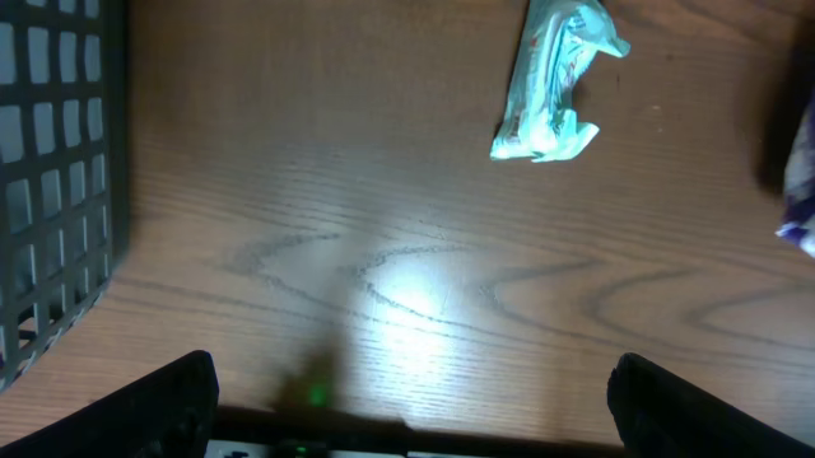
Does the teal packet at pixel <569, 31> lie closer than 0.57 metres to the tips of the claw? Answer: yes
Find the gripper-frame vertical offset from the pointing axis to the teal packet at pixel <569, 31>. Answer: 0.071 metres up
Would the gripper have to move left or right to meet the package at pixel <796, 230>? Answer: right
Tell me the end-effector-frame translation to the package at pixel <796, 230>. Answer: 0.268 metres right, then 0.054 metres down, then 0.185 metres forward
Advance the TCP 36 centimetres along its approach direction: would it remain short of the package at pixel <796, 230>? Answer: no
